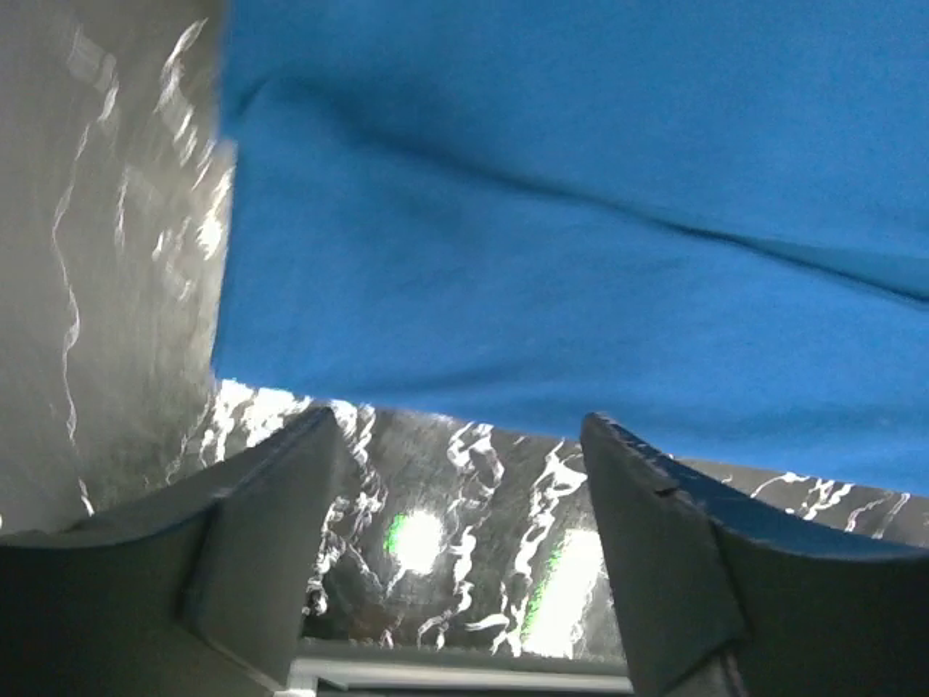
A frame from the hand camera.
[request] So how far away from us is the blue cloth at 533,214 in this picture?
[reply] 21.9 cm
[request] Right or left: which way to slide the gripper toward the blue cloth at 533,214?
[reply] right
